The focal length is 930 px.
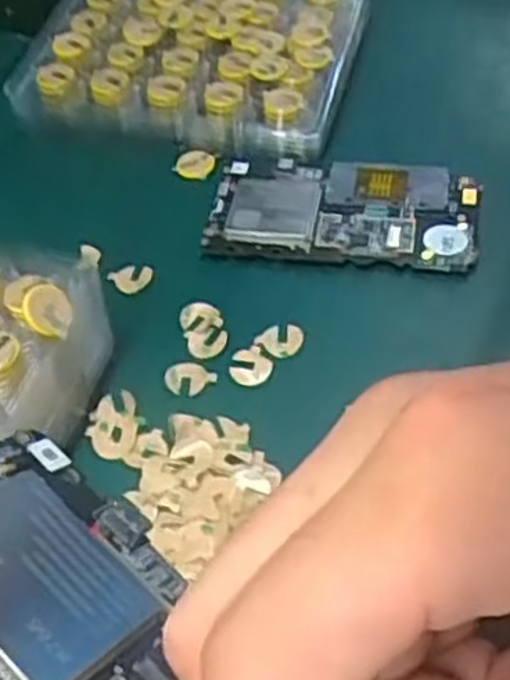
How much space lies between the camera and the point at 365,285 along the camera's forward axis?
42.2cm

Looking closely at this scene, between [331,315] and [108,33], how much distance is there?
23.1cm

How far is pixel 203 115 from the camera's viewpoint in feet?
1.57

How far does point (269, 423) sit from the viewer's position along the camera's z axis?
374mm

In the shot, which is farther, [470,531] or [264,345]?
[264,345]

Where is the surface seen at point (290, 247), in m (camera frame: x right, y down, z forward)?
(0.016, -0.043, 0.436)

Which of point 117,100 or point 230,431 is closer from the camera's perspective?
point 230,431

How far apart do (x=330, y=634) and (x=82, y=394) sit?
0.841ft

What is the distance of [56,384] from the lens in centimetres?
36.2

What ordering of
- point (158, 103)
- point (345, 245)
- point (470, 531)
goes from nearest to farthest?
point (470, 531) → point (345, 245) → point (158, 103)

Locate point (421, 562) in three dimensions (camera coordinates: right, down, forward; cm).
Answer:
(2.3, 3.1, 12.9)

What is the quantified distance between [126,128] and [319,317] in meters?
0.16

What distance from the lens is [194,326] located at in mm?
410

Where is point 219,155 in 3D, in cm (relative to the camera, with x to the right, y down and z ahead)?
(-1.9, -9.6, 48.8)

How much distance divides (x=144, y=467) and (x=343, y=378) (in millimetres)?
90

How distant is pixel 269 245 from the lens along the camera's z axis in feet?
1.43

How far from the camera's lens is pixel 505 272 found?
1.387 ft

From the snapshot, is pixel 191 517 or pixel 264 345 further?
pixel 264 345

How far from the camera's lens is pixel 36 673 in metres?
0.15

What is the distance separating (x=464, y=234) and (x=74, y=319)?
18.5 cm

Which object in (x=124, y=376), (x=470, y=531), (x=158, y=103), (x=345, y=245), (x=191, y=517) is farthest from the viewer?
(x=158, y=103)

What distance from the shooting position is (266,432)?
369 mm

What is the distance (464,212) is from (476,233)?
14 millimetres
